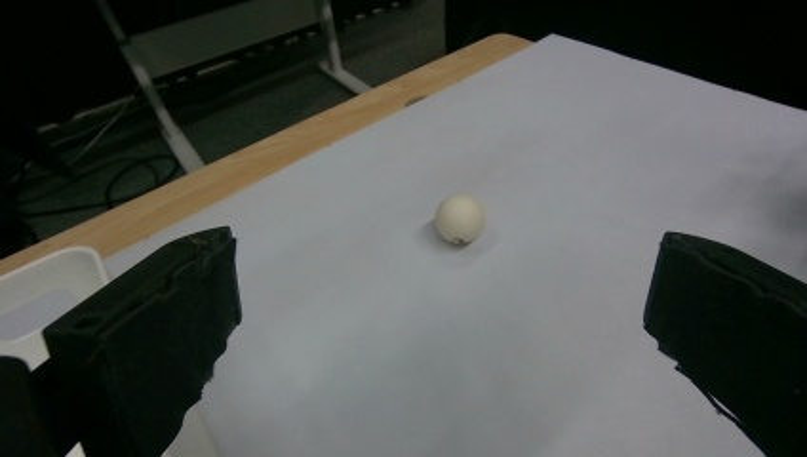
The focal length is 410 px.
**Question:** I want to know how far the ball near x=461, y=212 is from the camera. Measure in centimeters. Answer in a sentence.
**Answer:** Relative to the camera, the ball near x=461, y=212 sits at a depth of 32.3 centimeters.

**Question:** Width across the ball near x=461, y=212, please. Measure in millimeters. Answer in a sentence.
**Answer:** To grasp the ball near x=461, y=212, the gripper must open about 39 millimeters.

